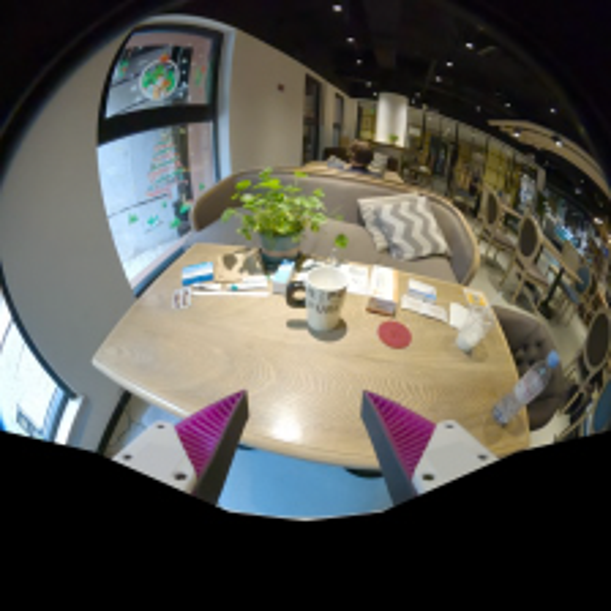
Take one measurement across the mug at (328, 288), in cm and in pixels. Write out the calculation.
Real size: about 11.8 cm
Edge pixels: (306, 311), (343, 274)
Apparent size = sqrt((343 - 306)^2 + (311 - 274)^2) = 52 px
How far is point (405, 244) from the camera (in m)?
1.273
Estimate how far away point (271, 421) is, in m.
0.392
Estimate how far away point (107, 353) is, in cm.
45.4
